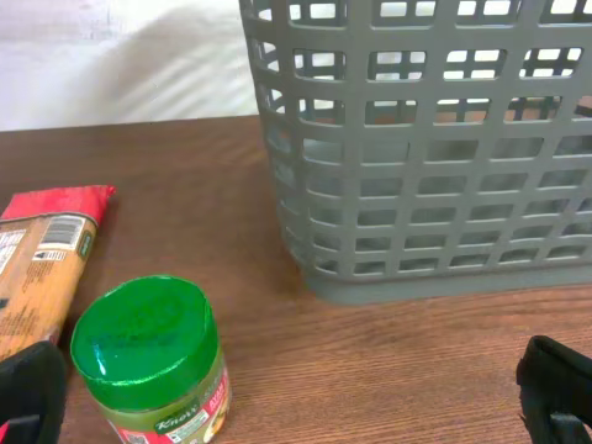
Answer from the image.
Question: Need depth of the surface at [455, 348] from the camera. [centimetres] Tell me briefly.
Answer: The surface at [455, 348] has a depth from the camera of 27.5 cm.

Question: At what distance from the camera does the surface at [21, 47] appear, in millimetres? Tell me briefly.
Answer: The estimated depth of the surface at [21, 47] from the camera is 524 mm.

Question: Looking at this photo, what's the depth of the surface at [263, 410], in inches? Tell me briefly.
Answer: The range from the camera to the surface at [263, 410] is 9.7 in.

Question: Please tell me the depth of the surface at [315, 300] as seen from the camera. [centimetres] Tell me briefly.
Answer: The depth of the surface at [315, 300] is 31.5 cm.

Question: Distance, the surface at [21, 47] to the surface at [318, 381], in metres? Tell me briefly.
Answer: Straight-line distance, the surface at [21, 47] to the surface at [318, 381]: 0.555 m.

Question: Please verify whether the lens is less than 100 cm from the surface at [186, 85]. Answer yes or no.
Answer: yes

